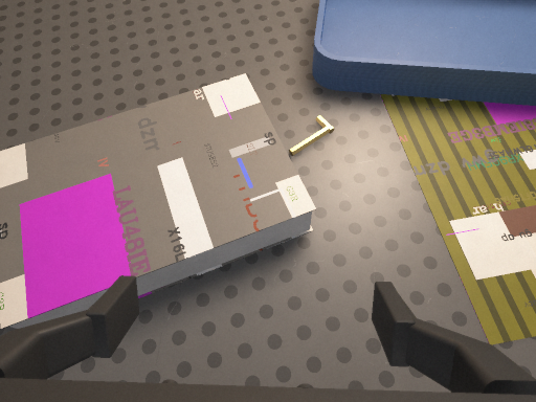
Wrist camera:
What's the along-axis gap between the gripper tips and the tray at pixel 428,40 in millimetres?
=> Roughly 247 millimetres ahead of the tips.
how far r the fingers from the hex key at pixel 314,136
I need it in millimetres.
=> It's 179 millimetres.
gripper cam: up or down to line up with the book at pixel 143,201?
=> Up, toward the book at pixel 143,201.
